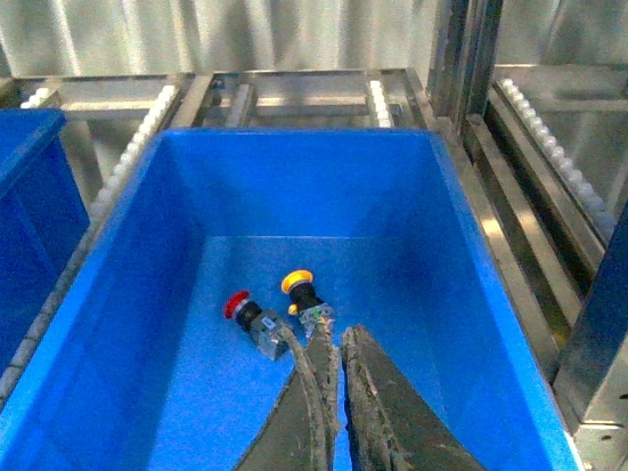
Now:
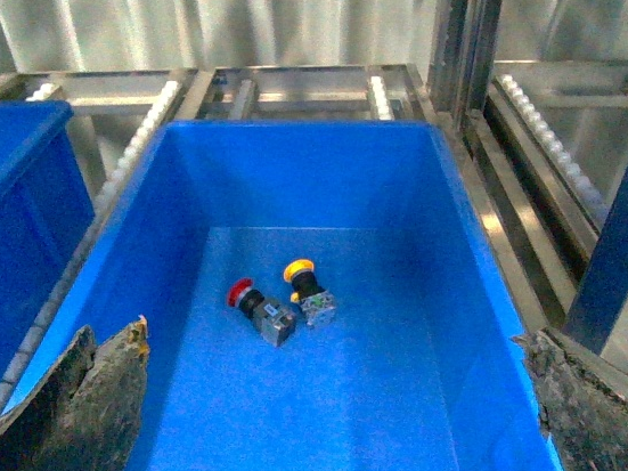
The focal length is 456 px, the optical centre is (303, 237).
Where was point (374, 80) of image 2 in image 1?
[373, 84]
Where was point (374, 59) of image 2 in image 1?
[373, 64]
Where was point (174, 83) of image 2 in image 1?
[172, 88]
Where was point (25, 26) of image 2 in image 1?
[20, 31]
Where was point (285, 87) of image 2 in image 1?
[283, 91]
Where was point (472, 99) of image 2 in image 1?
[472, 104]
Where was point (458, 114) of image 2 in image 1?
[459, 119]
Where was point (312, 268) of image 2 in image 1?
[311, 279]
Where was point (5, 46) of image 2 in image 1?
[0, 50]
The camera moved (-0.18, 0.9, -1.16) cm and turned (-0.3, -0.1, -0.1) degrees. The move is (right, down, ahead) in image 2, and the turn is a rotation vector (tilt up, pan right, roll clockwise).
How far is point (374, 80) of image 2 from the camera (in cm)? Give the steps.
In image 1: (373, 84)
Lens distortion: small
With the camera's turn undone = (373, 84) rotated by (0.3, 0.1, 0.1) degrees = (374, 81)
Shift in y = 81 − 80 = 1 px, too small to triangulate
Depth ≈ 108.3 cm
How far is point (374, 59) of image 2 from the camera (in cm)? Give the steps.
In image 1: (373, 64)
Lens distortion: small
With the camera's turn undone = (373, 64) rotated by (0.3, 0.1, 0.1) degrees = (374, 61)
Shift in y = 61 − 59 = 2 px, too small to triangulate
Depth ≈ 110.9 cm
